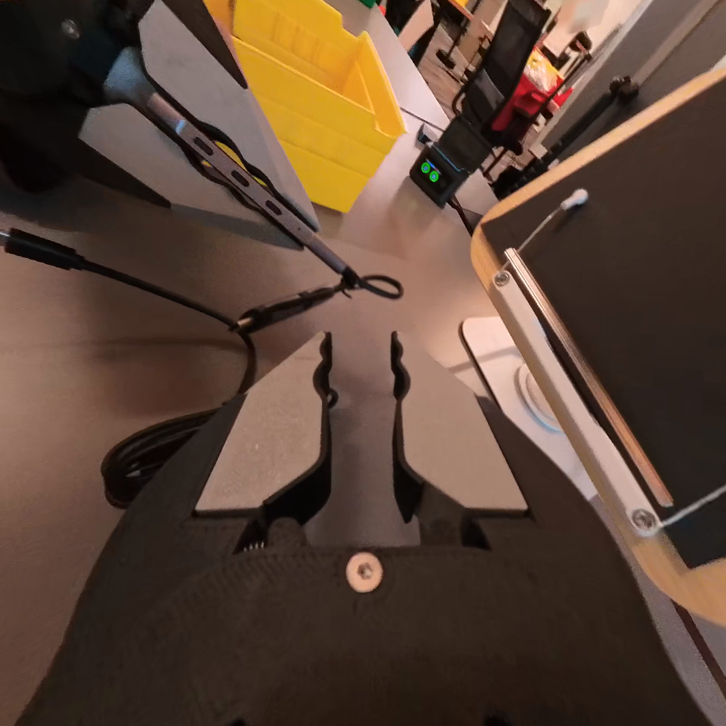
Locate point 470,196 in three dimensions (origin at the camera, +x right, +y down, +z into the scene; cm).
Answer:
(20.3, -31.3, 57.2)

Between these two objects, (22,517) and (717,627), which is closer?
(22,517)

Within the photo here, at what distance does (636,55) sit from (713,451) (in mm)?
765

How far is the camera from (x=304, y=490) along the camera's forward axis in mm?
69

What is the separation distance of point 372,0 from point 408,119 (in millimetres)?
594

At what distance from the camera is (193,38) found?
0.125m

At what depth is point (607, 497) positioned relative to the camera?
213mm

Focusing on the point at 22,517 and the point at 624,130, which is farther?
the point at 624,130

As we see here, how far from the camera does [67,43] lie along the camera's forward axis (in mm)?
118

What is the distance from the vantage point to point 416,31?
3.123 m

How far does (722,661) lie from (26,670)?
0.550m

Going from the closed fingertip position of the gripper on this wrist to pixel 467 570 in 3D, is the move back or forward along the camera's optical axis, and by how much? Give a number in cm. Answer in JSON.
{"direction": "back", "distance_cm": 10.2}

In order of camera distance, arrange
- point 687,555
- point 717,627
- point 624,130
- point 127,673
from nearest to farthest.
1. point 127,673
2. point 687,555
3. point 624,130
4. point 717,627

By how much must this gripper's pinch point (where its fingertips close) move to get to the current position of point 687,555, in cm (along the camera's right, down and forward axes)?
(20.4, 13.5, 3.8)

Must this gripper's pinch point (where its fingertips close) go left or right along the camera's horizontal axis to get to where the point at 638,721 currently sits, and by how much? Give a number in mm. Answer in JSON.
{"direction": "right", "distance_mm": 34}

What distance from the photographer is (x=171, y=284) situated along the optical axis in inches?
8.39

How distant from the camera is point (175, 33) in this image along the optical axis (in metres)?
0.124

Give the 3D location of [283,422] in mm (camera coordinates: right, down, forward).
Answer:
(-22, 16, 83)

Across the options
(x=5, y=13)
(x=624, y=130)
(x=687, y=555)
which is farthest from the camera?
(x=624, y=130)

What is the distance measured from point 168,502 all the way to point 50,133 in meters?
0.169

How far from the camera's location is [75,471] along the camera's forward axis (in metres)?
0.147

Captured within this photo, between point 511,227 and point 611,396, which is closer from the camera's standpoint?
point 611,396

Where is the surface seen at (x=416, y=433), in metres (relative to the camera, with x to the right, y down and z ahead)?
(0.014, 0.019, 0.081)

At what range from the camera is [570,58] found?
153.96 inches

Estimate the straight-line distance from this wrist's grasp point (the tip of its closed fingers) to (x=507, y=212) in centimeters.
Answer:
21.7

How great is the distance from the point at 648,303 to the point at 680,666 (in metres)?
0.329

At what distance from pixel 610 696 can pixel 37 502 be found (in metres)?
0.203
